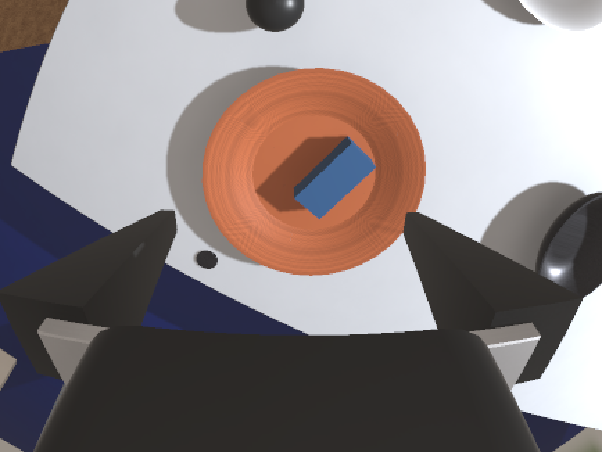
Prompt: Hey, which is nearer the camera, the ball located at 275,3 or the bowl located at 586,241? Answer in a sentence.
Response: The closer one is the ball.

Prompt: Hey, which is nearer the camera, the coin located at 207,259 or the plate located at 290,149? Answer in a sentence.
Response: The closer one is the plate.

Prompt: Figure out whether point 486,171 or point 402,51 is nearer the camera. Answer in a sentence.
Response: Point 402,51 is closer.

